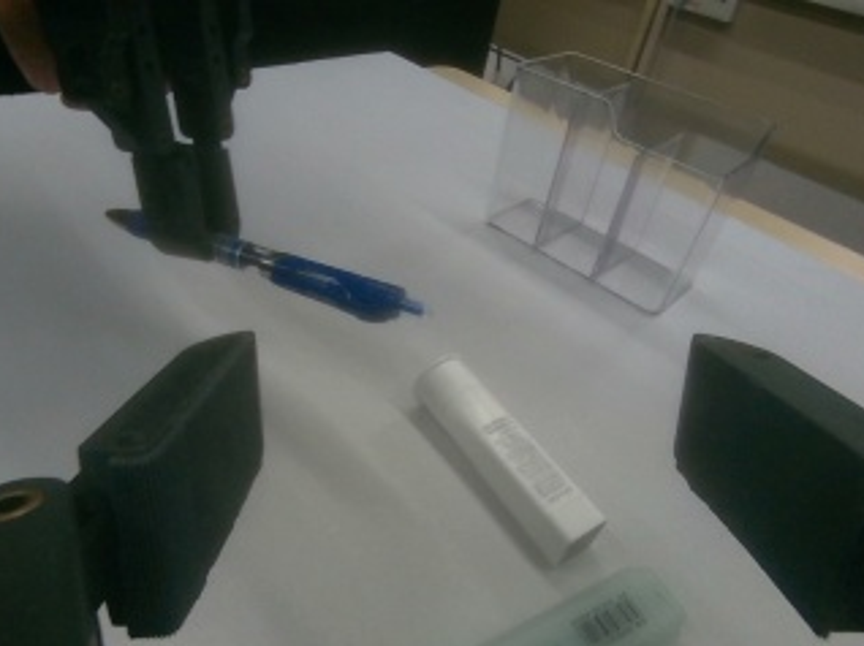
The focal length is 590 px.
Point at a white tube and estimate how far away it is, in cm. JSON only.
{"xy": [558, 517], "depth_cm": 20.1}
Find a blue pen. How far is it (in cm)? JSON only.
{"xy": [373, 299], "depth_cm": 19.9}
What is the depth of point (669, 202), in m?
0.298
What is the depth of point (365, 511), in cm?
21.6
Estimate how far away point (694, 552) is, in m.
0.221
